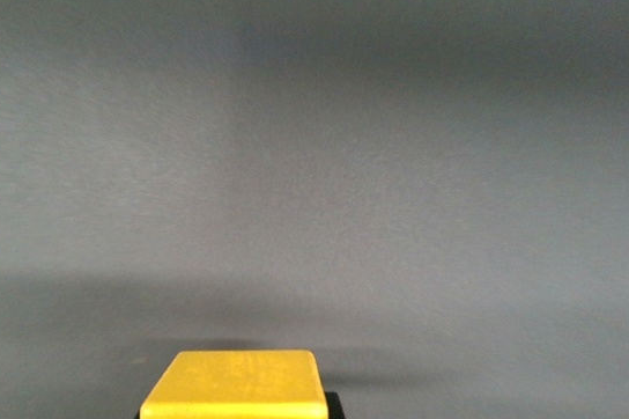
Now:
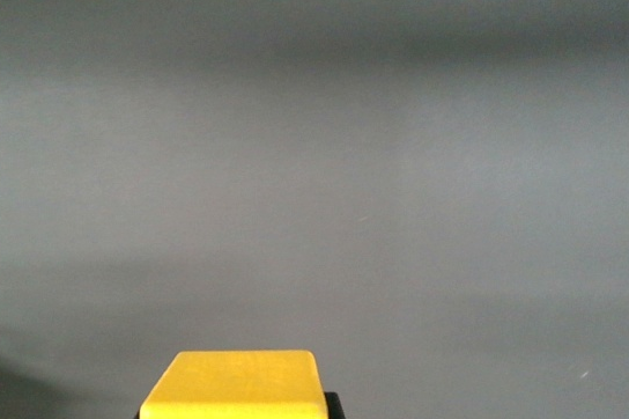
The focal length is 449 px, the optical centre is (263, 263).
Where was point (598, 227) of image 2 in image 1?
[592, 417]
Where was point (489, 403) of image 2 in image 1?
out of view
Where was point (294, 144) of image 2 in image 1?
[9, 194]
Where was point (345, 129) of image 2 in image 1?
[109, 175]
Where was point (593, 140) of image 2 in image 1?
[584, 250]
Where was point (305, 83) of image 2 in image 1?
[38, 80]
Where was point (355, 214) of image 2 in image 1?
[122, 345]
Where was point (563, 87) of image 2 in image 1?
[530, 143]
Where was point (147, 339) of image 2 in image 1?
out of view
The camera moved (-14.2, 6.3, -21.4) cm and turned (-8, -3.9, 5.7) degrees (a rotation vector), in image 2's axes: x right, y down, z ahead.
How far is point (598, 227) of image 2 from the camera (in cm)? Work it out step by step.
Same point in image 1: (592, 417)
Lens distortion: small
Corrected for the turn = (592, 417) rotated by (8, 3.9, -5.7) degrees = (640, 321)
Disparity in y = 321 - 227 = 94 px
Pixels from centre = 321 - 263 = 58 px
Depth = (focal length × move down - pixels from centre × move ahead) / disparity = (449 × 6.3 - 58 × (-21.4)) / 94 = (2828.7 - (-1241.2)) / 94 = 4069.9 / 94 = 43.3 cm
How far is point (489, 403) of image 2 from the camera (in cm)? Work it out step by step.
Same point in image 1: out of view, so can't triangulate
Estimated depth ≈ 47.7 cm
